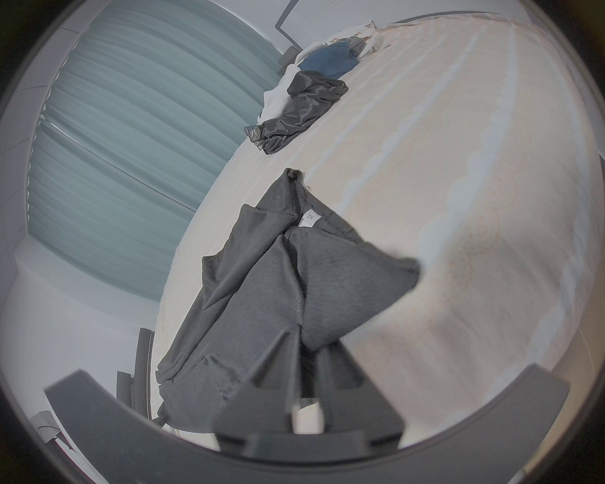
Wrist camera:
Depth-wise, the point at 433,322 or the point at 371,158: which comes first?

point at 433,322

distance from camera to the point at 338,224? (in cm)

12.0

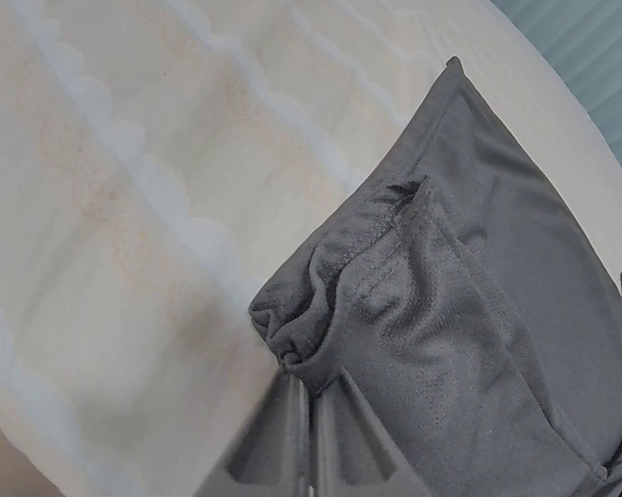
Depth-wise, the point at 38,170 or the point at 527,228: which comes first?

point at 38,170

distance from camera to the point at 110,399? (in cm)

7.6

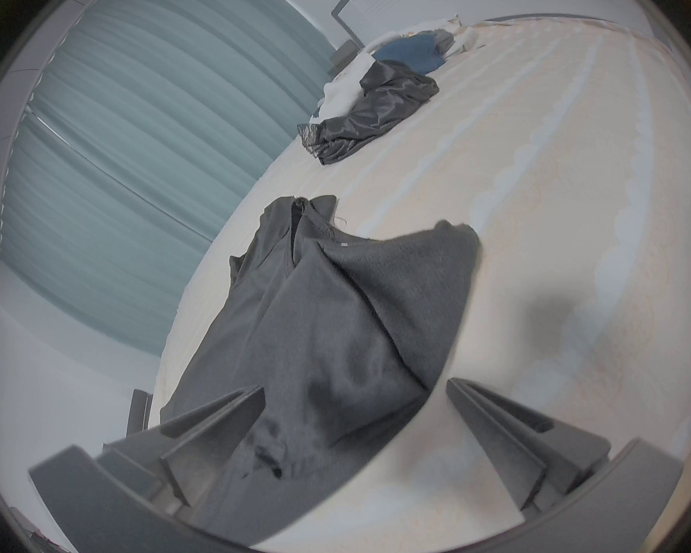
Depth-wise, the point at 273,115 or the point at 339,121: which comes first?

point at 339,121

distance from camera to the point at 298,347? (in cm)

13.5

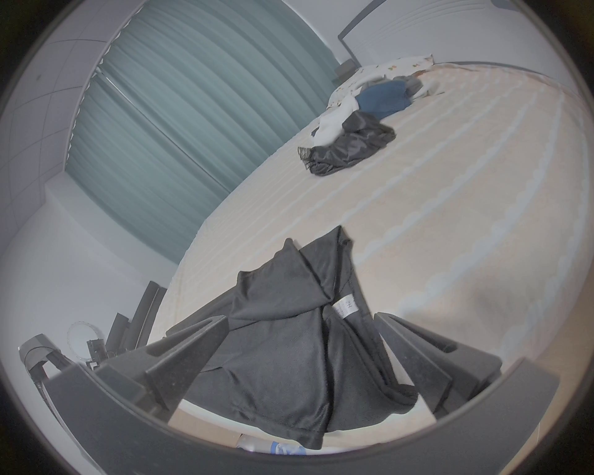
Depth-wise, the point at 233,108 or the point at 166,249: which comes first?

point at 233,108

distance from camera to the point at 363,200? (in cm)

23.4

